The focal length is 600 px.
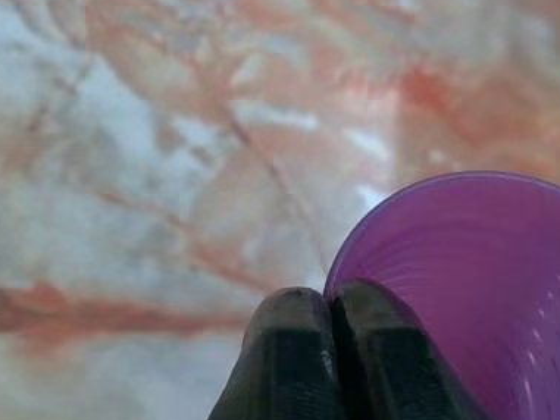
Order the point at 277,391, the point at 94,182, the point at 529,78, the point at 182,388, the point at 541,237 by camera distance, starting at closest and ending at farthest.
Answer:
the point at 277,391, the point at 541,237, the point at 182,388, the point at 94,182, the point at 529,78

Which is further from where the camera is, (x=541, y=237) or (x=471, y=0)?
(x=471, y=0)

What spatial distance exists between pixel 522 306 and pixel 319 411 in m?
0.091

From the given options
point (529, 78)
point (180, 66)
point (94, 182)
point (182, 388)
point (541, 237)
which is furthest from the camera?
point (529, 78)

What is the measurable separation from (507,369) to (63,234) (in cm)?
16.0

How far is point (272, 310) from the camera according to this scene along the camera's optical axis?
8.3 centimetres

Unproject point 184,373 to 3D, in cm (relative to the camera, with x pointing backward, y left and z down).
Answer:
(-20.4, 3.3, 5.7)

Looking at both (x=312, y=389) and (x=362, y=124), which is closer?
(x=312, y=389)

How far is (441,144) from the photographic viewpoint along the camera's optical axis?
0.910 ft

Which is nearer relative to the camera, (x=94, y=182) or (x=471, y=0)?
(x=94, y=182)

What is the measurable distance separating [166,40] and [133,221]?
9.4cm

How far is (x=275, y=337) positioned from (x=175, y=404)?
0.141m

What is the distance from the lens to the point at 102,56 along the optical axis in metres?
0.267

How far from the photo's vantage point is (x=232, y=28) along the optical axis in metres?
0.289

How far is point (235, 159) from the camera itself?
0.828 feet

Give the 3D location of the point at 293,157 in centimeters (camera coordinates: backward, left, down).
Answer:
(-25.8, -0.6, -2.2)

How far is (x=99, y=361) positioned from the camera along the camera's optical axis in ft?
0.661

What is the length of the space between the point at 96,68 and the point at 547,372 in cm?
21.4

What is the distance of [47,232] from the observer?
0.221m

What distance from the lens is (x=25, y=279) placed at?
0.211 meters

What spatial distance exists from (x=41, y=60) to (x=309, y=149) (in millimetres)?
120

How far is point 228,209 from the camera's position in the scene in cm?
24.0

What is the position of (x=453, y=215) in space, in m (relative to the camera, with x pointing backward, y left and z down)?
(-0.127, -0.037, 0.001)
